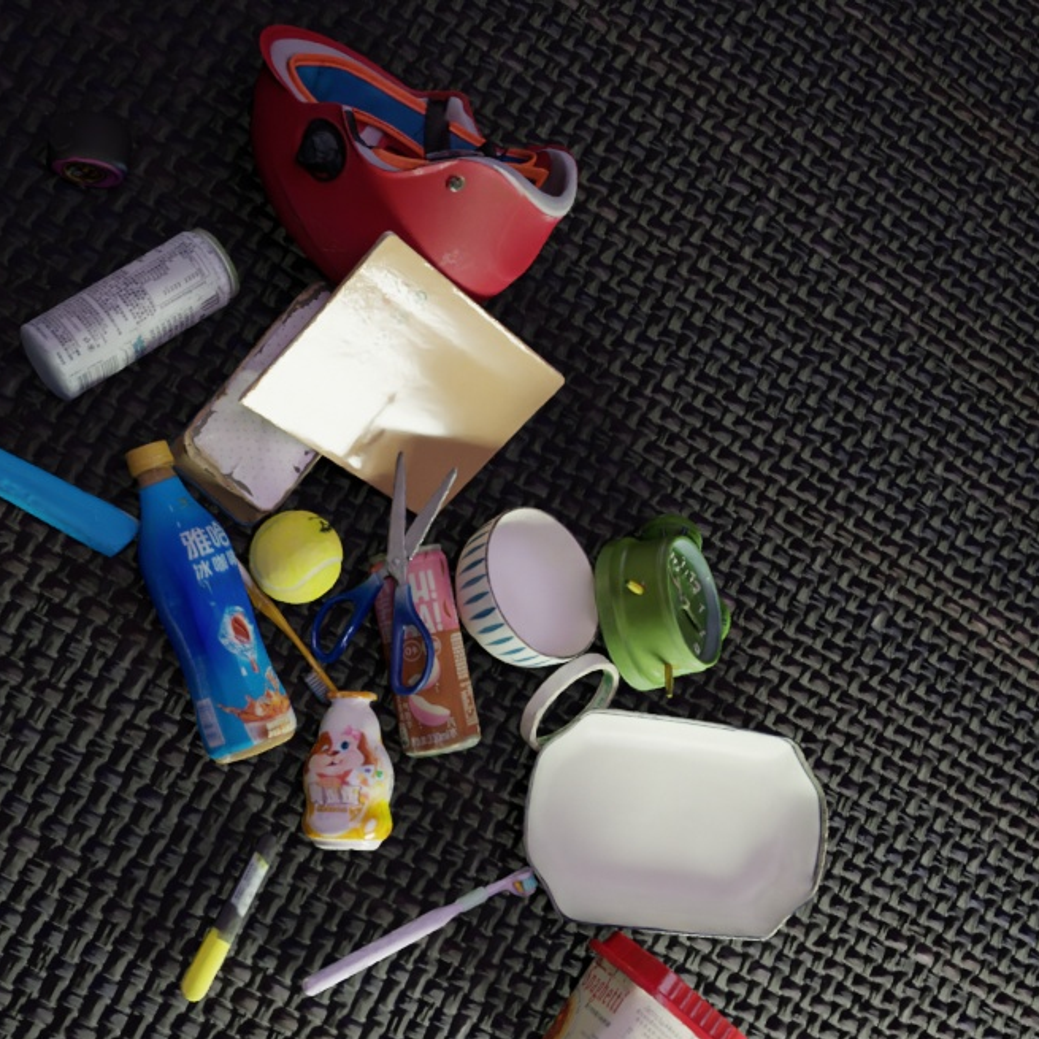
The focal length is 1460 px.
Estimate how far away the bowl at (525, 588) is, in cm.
106.3
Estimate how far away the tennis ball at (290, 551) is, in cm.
101.3
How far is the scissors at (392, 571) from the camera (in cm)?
101.6
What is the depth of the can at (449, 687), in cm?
104.5
